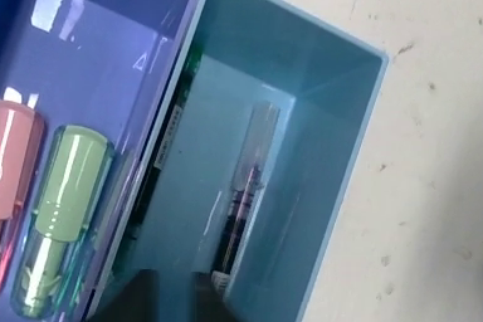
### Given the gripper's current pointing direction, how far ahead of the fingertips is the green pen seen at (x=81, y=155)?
0.071 m.

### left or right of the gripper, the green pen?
Left.

